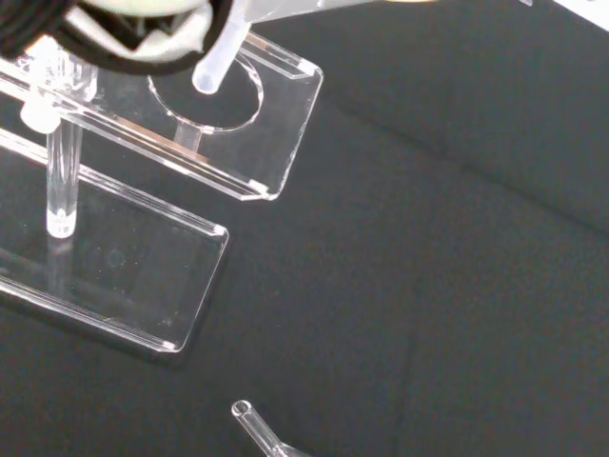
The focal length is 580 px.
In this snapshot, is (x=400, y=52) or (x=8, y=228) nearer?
(x=8, y=228)

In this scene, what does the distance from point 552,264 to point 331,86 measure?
0.260 m

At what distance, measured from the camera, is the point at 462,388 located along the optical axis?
1.444ft

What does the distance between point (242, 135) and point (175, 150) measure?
28 mm

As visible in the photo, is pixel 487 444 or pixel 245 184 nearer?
pixel 245 184

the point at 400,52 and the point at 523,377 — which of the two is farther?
the point at 400,52

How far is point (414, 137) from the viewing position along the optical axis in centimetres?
54.2

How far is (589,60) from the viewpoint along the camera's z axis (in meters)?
0.719

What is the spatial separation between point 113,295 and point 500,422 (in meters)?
0.295

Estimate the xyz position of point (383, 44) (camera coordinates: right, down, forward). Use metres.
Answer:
(0.077, -0.186, 0.586)

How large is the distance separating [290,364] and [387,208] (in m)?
0.166

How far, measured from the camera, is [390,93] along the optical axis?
0.557 metres

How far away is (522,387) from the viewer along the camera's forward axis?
462 millimetres

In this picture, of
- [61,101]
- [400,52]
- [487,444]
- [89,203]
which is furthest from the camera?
[400,52]

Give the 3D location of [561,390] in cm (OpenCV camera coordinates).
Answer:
(20.6, 13.1, 47.6)

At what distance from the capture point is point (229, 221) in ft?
1.404

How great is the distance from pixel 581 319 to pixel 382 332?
0.674 ft

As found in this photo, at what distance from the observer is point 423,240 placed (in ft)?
1.609

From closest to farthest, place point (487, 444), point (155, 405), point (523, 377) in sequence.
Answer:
1. point (155, 405)
2. point (487, 444)
3. point (523, 377)

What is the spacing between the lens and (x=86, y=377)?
34.5cm

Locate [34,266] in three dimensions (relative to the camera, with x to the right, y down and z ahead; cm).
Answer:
(-16.8, 2.3, 36.2)

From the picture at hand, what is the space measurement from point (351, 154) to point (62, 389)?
0.952 ft

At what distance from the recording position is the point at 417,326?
45.0 centimetres
